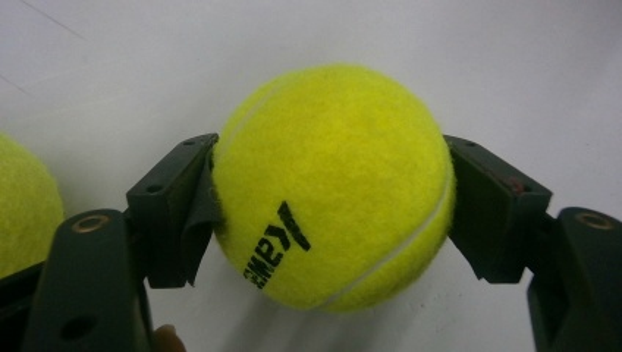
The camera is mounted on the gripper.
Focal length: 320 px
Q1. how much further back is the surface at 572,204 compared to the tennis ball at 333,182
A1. 7.2 cm.

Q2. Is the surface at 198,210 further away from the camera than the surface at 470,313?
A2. Nope.

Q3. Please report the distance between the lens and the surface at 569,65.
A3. 14.2 cm.

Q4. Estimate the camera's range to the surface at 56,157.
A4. 12.2 cm.

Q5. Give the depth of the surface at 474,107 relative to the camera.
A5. 13.5 cm.

